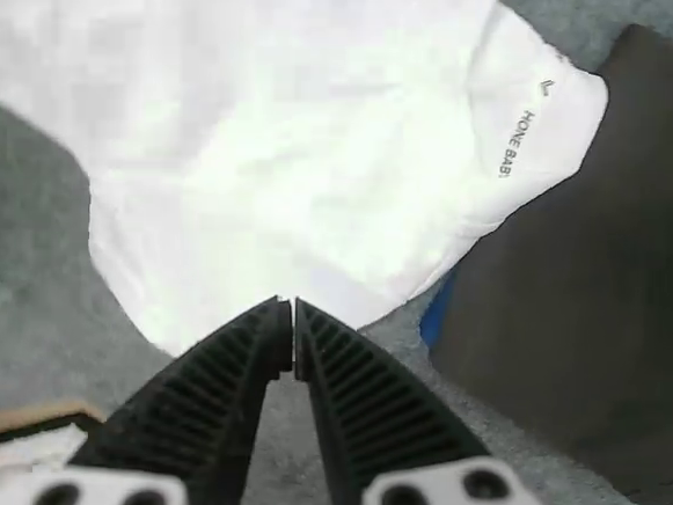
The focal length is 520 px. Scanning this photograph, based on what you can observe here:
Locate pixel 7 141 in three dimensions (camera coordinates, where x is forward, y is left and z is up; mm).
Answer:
(211, 134, 45)

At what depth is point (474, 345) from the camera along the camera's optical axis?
0.776 ft

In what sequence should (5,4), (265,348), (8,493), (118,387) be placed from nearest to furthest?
(8,493), (265,348), (5,4), (118,387)

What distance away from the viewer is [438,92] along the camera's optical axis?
20.7 centimetres

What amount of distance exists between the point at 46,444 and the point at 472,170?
24.3 centimetres

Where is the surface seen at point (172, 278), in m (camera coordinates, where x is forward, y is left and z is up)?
(0.238, 0.075, -0.012)

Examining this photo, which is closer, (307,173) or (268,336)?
(268,336)

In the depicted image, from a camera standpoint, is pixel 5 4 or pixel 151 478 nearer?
pixel 151 478

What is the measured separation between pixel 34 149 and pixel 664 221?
25.9 cm

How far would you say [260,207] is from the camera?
227 millimetres

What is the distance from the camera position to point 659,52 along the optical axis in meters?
0.20

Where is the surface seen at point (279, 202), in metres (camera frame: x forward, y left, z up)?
(0.225, 0.024, 0.022)

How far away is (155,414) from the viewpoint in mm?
91

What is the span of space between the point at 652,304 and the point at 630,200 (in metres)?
0.05

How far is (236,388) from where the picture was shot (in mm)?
99

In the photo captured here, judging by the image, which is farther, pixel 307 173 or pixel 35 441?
pixel 35 441

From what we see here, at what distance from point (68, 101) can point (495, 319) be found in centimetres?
19.9

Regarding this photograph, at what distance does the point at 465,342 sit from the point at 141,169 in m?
0.16

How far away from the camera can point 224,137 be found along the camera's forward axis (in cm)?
21.4

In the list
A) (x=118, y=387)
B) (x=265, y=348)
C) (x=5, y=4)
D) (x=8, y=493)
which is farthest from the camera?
(x=118, y=387)

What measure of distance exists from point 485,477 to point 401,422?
0.02m

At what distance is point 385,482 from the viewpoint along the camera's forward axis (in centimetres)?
7.6

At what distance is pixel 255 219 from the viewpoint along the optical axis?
229mm
